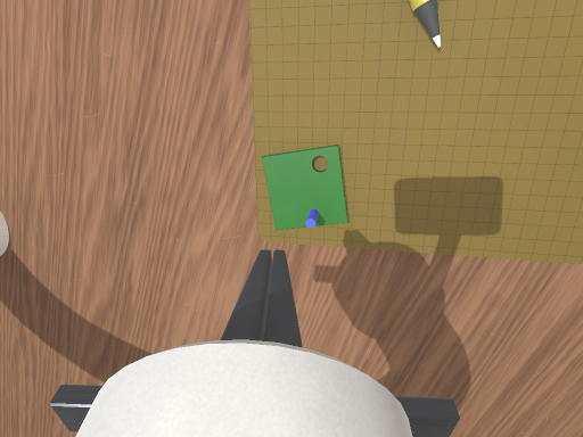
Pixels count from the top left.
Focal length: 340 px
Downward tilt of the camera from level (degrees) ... 68
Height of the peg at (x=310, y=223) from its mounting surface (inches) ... 1.0
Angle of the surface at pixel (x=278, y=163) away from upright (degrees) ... 90
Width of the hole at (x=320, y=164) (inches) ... 0.5
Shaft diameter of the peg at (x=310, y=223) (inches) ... 0.3
